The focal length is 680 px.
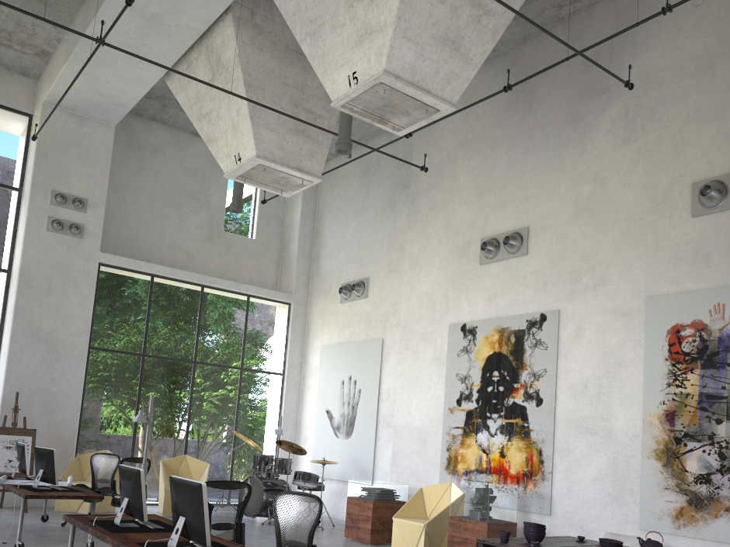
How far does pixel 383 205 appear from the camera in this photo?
15.2m

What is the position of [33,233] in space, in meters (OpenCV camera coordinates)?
(-6.37, -0.74, 13.41)

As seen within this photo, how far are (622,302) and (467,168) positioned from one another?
4.27 meters

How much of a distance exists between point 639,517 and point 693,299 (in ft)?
9.32

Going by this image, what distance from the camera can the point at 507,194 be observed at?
1157 cm

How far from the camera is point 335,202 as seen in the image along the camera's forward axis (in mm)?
16854

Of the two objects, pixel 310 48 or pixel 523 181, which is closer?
pixel 310 48

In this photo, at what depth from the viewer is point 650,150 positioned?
9552mm

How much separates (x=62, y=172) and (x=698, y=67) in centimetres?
1136

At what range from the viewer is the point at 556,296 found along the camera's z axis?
404 inches

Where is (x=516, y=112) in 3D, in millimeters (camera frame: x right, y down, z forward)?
(2539, -2654, 11826)

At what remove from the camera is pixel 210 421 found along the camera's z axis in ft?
108

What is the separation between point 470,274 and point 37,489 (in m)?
7.46

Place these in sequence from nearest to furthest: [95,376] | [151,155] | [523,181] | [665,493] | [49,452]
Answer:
1. [665,493]
2. [49,452]
3. [523,181]
4. [151,155]
5. [95,376]

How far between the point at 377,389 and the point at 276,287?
4702 millimetres

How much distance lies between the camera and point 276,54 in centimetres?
1111

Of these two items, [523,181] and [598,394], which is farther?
[523,181]

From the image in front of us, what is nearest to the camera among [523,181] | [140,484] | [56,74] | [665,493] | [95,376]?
[140,484]

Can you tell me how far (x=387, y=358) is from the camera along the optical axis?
45.7 feet

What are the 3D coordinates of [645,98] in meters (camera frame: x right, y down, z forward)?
(3.90, -2.40, 9.82)

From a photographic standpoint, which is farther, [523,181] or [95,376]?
[95,376]

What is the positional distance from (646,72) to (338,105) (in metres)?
4.38

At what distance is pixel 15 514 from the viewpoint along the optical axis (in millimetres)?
11327
